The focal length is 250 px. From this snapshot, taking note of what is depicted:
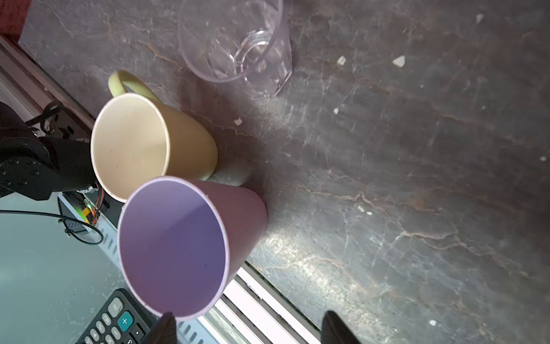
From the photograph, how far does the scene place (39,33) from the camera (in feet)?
1.177

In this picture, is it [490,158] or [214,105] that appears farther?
[214,105]

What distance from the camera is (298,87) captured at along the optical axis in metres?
0.261

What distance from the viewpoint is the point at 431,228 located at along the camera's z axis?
0.764 ft

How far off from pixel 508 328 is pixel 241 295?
0.231 metres

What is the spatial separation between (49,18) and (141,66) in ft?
0.654

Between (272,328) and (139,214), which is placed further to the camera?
(272,328)

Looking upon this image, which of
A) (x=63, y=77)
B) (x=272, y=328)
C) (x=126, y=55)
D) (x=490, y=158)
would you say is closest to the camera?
(x=490, y=158)

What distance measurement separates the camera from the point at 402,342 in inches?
9.32

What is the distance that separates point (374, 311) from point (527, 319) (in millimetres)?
109

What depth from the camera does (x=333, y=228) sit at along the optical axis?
9.93 inches

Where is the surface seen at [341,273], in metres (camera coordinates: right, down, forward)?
(0.063, 0.093, 0.250)

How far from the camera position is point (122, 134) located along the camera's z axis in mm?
218

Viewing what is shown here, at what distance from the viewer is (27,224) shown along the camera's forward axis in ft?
1.199

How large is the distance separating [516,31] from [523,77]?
33 mm

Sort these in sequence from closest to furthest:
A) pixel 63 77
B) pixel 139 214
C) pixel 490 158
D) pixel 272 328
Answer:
pixel 139 214 → pixel 490 158 → pixel 272 328 → pixel 63 77

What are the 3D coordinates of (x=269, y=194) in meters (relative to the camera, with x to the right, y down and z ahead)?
(-0.008, 0.023, 0.268)

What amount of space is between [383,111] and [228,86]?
0.160m

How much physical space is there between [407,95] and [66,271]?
1.607 ft

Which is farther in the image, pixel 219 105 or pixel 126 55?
pixel 126 55

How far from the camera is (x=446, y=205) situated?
23.1cm

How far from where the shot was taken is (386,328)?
0.787 ft

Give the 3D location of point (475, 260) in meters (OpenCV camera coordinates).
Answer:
(0.163, 0.069, 0.225)
